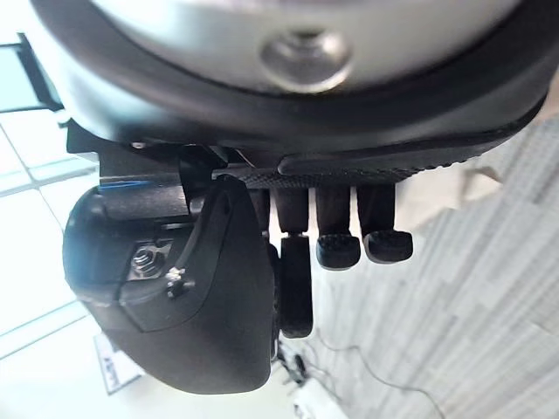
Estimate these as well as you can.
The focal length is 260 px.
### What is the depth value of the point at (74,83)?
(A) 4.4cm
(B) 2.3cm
(A)

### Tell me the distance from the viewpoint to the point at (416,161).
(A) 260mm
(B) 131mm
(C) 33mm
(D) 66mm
(D)

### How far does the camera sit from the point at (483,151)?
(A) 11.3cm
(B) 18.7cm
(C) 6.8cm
(C)

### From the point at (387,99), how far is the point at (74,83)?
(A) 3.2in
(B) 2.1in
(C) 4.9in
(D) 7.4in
(B)

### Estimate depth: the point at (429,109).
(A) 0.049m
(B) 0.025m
(A)

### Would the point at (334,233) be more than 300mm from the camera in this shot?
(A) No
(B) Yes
(A)

